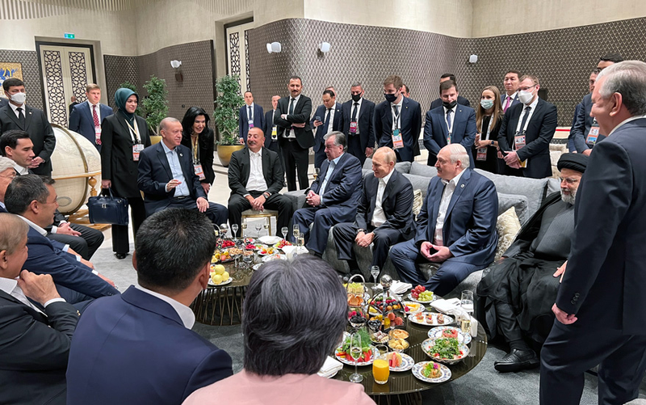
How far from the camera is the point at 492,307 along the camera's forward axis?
3266 mm

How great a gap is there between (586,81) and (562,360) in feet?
34.5

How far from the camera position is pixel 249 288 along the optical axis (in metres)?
1.10

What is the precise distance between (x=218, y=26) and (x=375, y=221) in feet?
30.8

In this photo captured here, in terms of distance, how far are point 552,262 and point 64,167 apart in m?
5.71

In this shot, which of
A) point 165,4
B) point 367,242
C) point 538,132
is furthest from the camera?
point 165,4

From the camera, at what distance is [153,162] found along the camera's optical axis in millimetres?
4879

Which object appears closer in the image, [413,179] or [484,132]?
[413,179]

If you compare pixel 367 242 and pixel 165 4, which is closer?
pixel 367 242

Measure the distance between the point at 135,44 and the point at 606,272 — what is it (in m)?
16.2

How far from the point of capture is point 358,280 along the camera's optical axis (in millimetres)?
4453

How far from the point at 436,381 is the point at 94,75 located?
1546 centimetres

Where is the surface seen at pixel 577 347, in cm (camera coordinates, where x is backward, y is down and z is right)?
(-196, 59, 105)

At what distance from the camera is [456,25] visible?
12.2 m

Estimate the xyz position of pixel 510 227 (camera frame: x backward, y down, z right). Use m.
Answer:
(-3.82, 0.20, 1.50)

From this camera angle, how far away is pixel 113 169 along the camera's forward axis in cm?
502

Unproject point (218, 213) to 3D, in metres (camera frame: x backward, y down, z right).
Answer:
(-5.21, 0.11, -1.14)

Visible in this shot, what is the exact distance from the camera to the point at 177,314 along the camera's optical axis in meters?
1.39

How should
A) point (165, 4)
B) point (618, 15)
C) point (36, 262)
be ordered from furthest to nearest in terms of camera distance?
1. point (165, 4)
2. point (618, 15)
3. point (36, 262)

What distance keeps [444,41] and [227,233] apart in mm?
9591

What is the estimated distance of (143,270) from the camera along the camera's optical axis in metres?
1.42

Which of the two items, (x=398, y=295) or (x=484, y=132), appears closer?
(x=398, y=295)

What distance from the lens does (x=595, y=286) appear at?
6.33 feet
